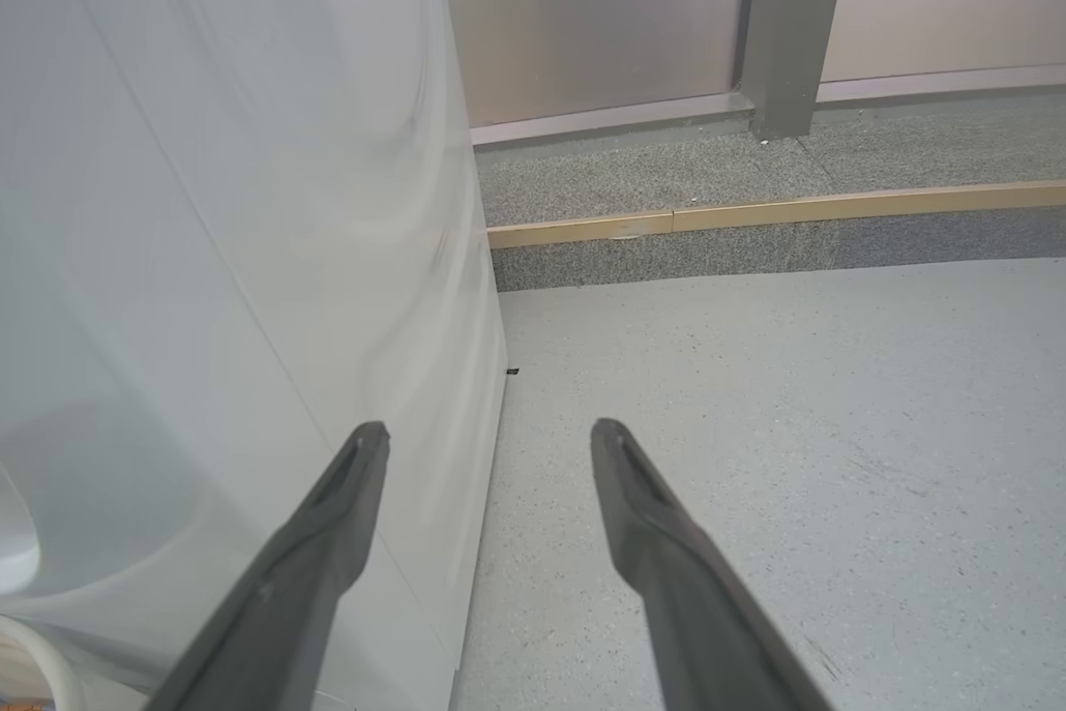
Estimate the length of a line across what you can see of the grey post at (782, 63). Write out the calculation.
Physical size ≈ 12.9 cm
Edges: (743, 60), (821, 66)
Size in the image = √((821 − 743)² + (66 − 60)²) = 78 px
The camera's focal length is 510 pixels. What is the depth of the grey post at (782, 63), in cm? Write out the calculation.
Distance from the camera = focal length × physical size ÷ size in the image = 510 × 12.9 ÷ 78 = 84.3 cm
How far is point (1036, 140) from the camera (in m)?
0.745
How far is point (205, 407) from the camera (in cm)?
15.9
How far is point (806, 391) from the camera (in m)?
0.606
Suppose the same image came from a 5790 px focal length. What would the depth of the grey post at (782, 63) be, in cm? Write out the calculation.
Distance from the camera = focal length × physical size ÷ size in the image = 5790 × 12.9 ÷ 78 = 957.6 cm
